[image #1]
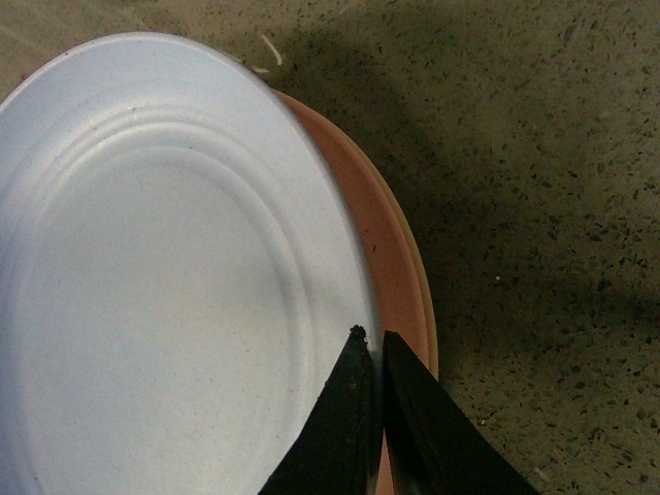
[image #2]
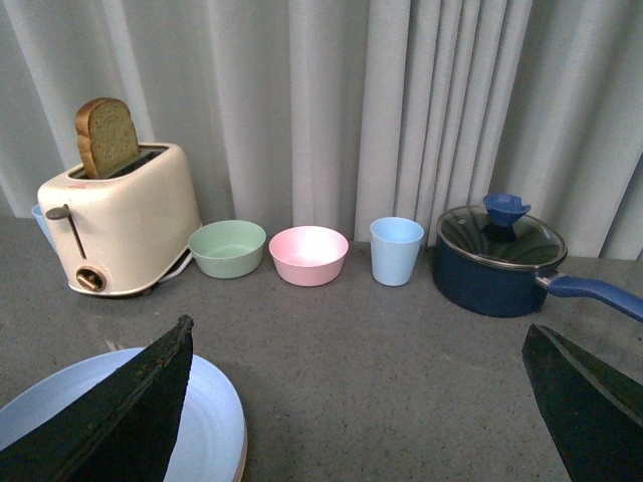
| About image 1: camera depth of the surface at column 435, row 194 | 16 cm |
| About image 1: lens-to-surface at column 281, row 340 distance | 13 cm |
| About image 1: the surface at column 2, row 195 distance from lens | 18 cm |
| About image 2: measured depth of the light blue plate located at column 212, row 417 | 37 cm |
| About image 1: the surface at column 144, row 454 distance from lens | 14 cm |
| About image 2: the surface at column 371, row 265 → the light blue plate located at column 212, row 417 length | 35 cm |
